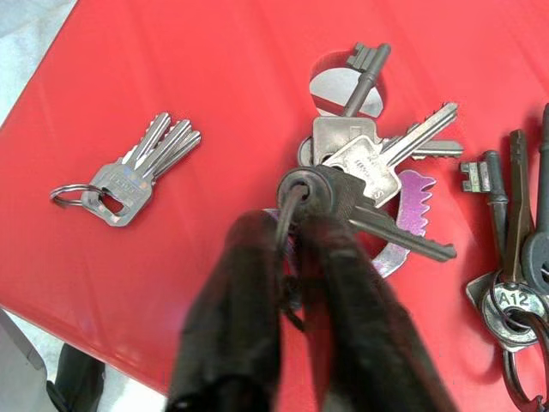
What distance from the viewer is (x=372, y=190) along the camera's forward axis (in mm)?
111

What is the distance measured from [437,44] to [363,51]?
4.2cm

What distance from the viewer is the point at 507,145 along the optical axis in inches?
5.18

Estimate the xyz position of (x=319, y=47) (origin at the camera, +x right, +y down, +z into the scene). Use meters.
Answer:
(0.020, -0.065, 0.143)

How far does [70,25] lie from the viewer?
15.1cm

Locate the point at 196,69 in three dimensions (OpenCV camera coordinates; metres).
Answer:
(-0.031, -0.056, 0.143)

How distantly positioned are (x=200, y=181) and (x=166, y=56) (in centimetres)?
5.9

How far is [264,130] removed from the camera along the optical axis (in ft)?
0.441

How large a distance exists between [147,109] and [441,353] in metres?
0.141

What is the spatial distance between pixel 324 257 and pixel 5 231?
0.123 metres

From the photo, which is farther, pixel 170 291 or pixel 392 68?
pixel 392 68

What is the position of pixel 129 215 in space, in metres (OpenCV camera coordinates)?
(-0.050, 0.005, 0.121)

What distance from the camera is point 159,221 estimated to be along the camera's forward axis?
0.127 meters

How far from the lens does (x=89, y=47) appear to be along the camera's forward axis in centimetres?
14.9

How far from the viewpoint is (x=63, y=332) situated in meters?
0.118

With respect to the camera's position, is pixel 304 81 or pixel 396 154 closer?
pixel 396 154

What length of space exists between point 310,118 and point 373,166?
0.036 metres

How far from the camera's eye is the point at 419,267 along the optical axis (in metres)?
0.120

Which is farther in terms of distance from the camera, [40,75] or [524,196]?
[40,75]

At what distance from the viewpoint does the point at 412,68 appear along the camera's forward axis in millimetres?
141

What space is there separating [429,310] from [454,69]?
97 mm
